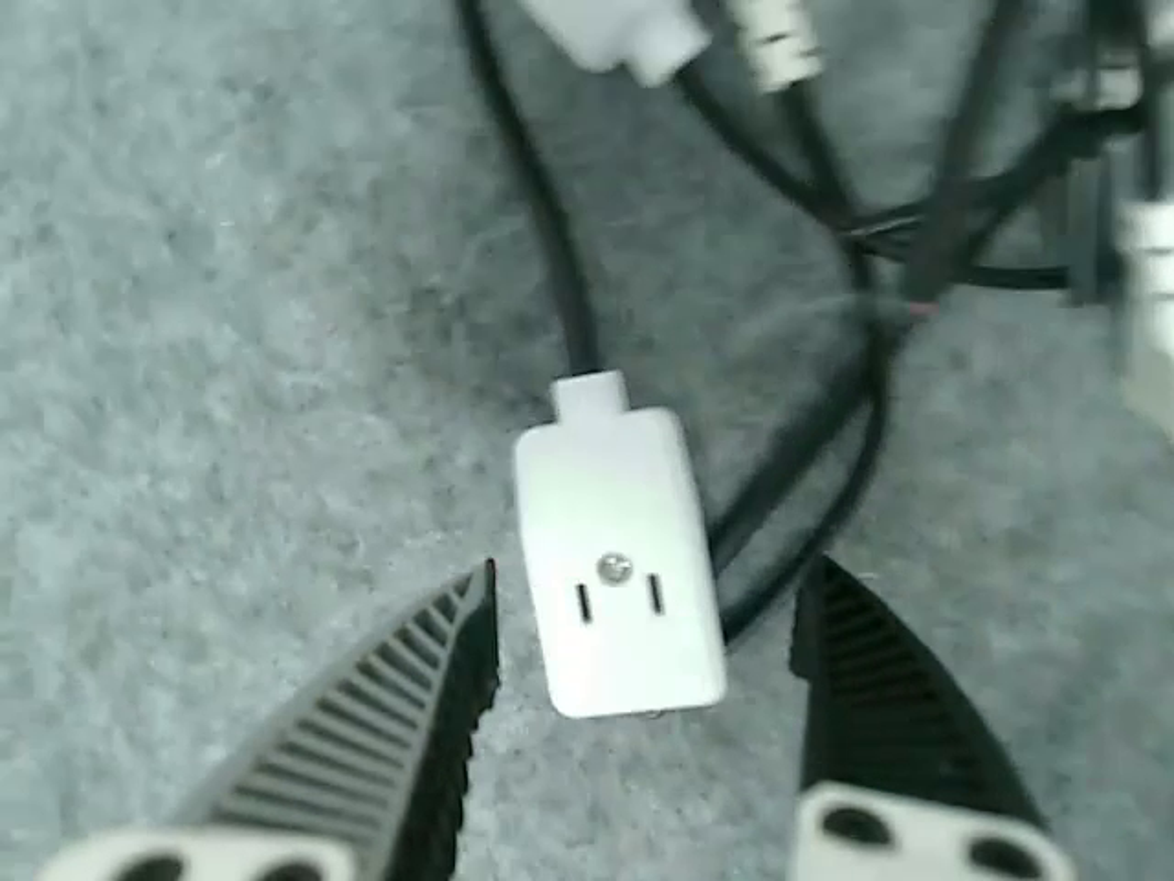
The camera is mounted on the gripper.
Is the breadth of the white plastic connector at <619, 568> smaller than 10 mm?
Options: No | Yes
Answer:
No
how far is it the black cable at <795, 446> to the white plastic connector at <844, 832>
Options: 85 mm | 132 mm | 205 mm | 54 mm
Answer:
85 mm
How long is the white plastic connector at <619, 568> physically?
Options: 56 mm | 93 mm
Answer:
56 mm
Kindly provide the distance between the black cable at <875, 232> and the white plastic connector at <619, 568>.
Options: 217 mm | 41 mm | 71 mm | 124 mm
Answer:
71 mm
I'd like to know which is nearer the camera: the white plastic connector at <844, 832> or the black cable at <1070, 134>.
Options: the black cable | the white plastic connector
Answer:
the white plastic connector
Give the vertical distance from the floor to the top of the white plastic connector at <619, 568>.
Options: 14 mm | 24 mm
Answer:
24 mm
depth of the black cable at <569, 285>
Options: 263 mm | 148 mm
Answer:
148 mm
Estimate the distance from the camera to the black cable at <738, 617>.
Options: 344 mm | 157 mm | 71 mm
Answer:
157 mm
